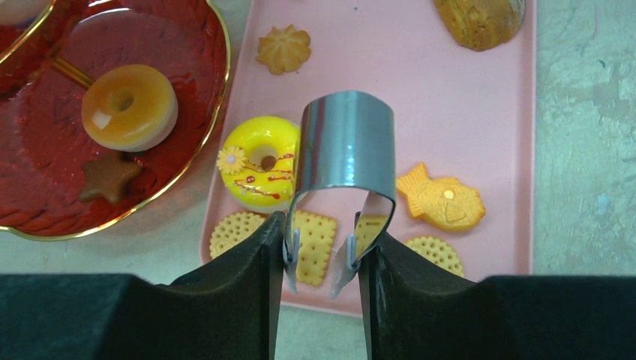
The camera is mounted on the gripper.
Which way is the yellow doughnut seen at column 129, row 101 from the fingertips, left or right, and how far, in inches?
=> Left by 5.6 inches.
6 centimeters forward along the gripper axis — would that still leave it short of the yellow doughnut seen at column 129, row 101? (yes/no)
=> Yes.
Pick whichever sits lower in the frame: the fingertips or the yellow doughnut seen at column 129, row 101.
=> The fingertips.
